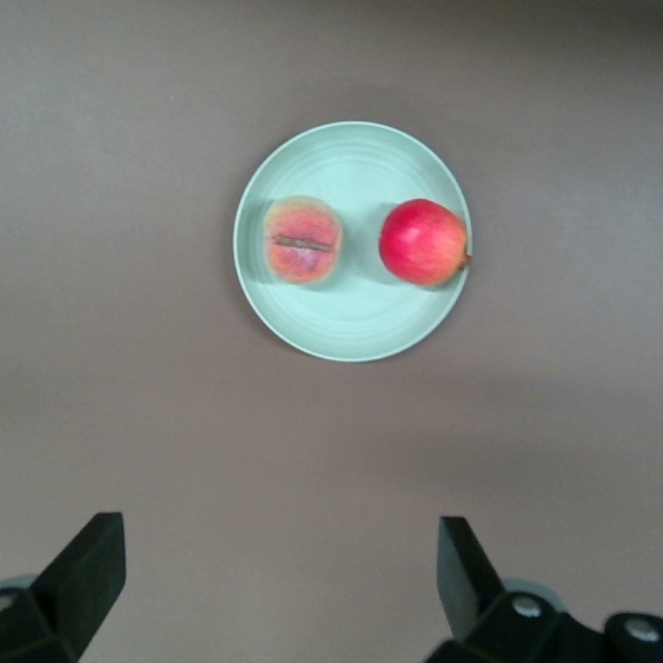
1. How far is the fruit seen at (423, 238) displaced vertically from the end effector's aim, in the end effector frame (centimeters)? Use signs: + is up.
10.7
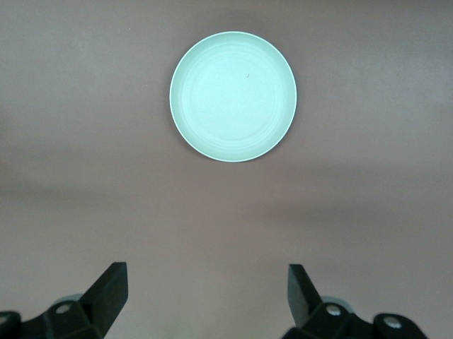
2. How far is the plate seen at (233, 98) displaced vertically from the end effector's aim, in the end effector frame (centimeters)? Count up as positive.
15.2
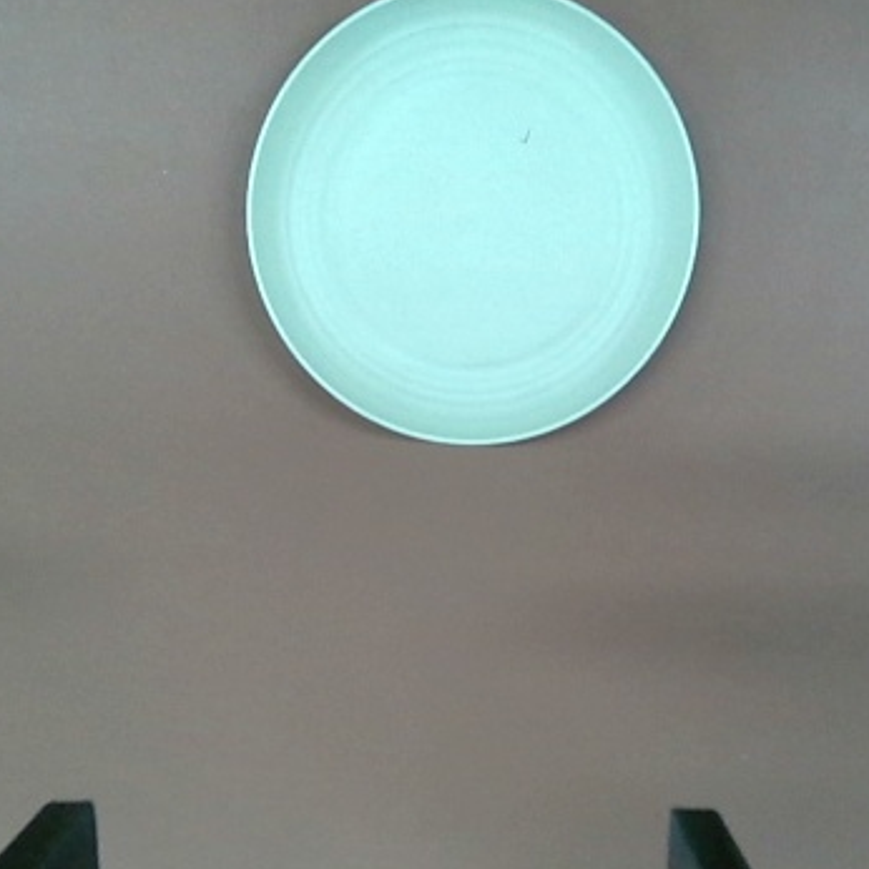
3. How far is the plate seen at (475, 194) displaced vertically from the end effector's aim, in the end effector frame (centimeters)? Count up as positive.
16.5
